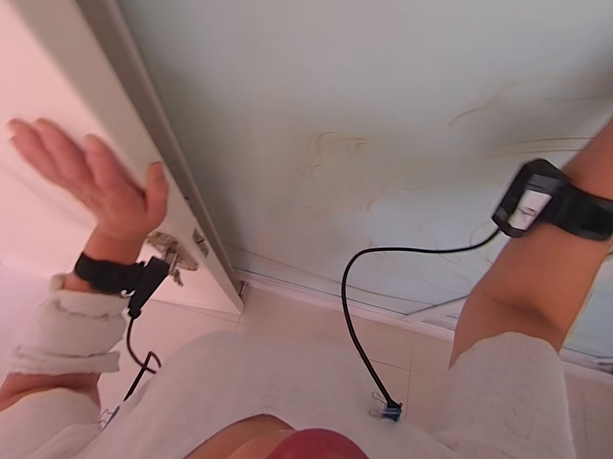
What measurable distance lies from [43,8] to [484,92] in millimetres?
531

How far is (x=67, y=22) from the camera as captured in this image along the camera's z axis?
203mm

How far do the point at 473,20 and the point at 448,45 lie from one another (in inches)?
1.78

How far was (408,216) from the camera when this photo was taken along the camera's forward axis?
0.624 m

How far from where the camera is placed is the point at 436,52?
0.533 m

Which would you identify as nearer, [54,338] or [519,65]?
[54,338]

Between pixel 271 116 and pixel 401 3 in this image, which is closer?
pixel 401 3

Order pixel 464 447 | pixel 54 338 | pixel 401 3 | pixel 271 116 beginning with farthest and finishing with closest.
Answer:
pixel 271 116, pixel 401 3, pixel 54 338, pixel 464 447

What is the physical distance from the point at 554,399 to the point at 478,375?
2.13 inches

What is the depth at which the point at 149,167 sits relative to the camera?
33.6cm

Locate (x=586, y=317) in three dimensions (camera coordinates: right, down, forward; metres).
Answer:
(1.014, 0.322, 1.149)

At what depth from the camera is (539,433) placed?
0.226 metres

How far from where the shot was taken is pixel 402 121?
1.962 ft

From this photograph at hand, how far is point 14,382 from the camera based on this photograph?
0.341 meters

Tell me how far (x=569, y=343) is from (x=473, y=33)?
52.50 inches

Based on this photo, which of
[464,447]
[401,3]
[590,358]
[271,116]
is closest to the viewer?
[464,447]

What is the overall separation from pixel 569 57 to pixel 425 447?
47.9 centimetres

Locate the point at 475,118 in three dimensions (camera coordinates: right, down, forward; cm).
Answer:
(26.6, -17.4, 49.8)

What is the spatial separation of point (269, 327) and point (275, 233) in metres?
0.502

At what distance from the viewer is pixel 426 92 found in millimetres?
558

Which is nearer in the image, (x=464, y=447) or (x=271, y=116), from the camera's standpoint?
(x=464, y=447)

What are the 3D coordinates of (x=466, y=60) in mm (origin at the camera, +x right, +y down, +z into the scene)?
(255, -269, 504)

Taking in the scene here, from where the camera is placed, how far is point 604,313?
1.064 meters
